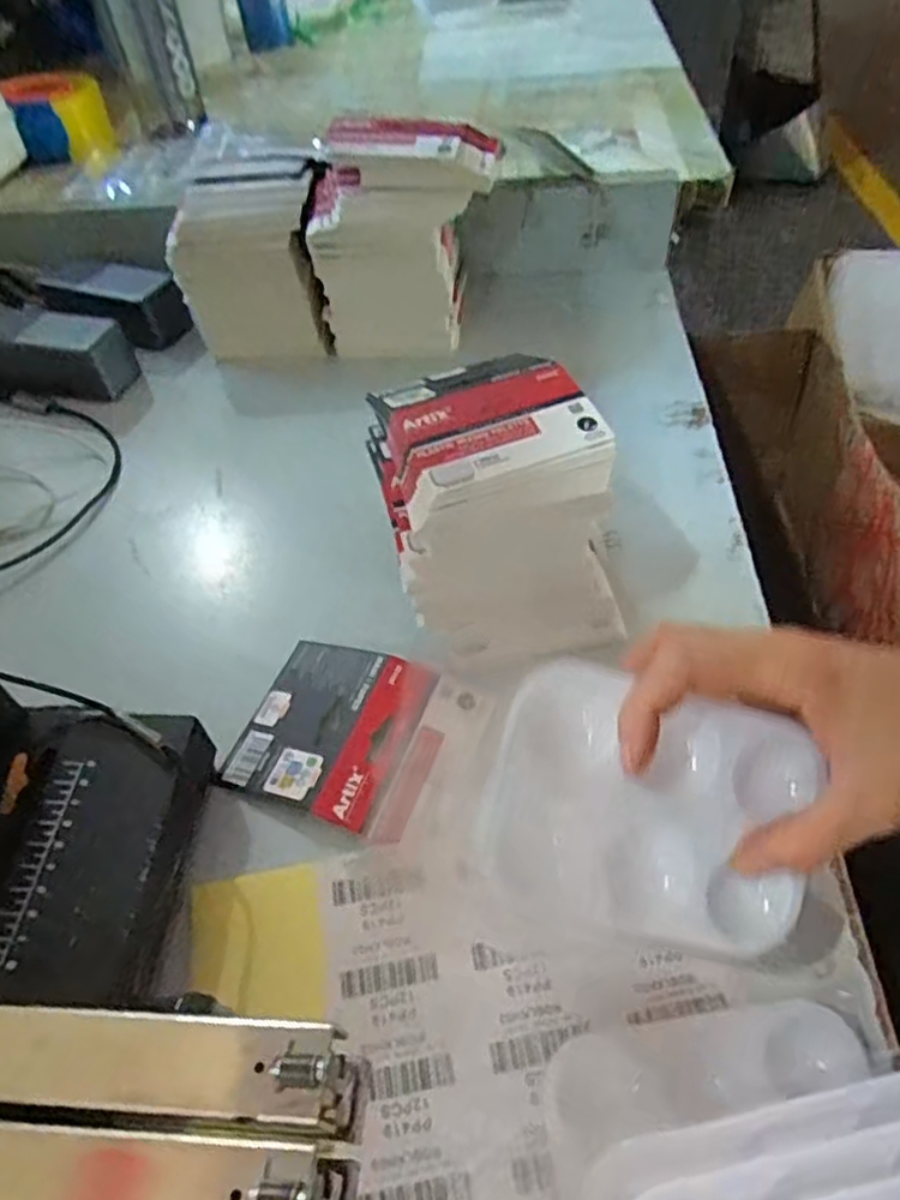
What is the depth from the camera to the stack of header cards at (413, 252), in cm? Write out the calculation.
Opposite edges: (401, 118), (402, 359)
True span across the line of sight ≈ 20.3 cm
Span in the image = sqrt((402 - 401)^2 + (359 - 118)^2) = 241 px
Focal length ≈ 750 px
Distance = focal length * true span / span in the image = 750 * 20.3 / 241 = 63.2 cm
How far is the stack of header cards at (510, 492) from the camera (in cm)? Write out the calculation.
Opposite edges: (495, 358), (495, 667)
True span across the line of sight ≈ 18.0 cm
Span in the image = 667 - 358 = 309 px
Distance = focal length * true span / span in the image = 750 * 18.0 / 309 = 43.7 cm
